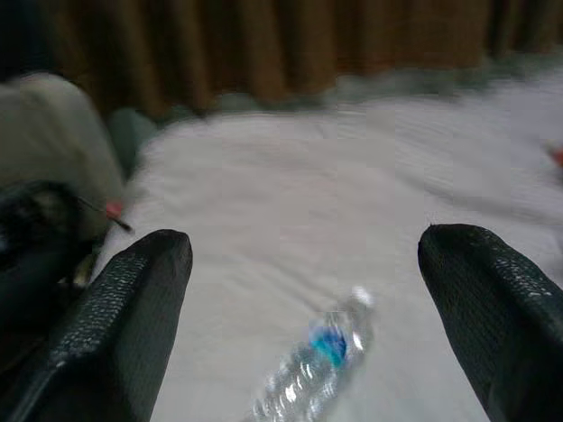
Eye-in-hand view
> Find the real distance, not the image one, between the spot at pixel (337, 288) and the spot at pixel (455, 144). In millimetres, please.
about 526 mm
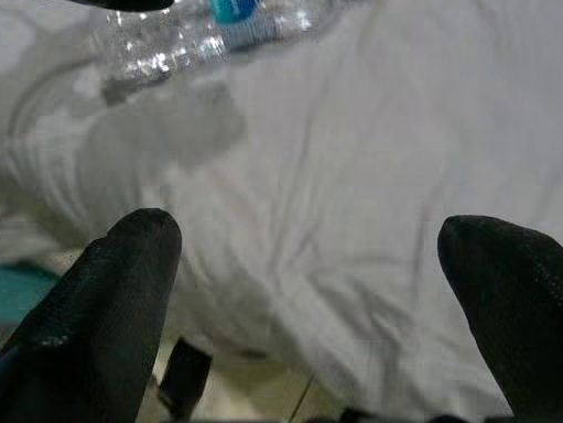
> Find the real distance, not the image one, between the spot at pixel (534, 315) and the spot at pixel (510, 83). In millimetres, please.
about 240 mm
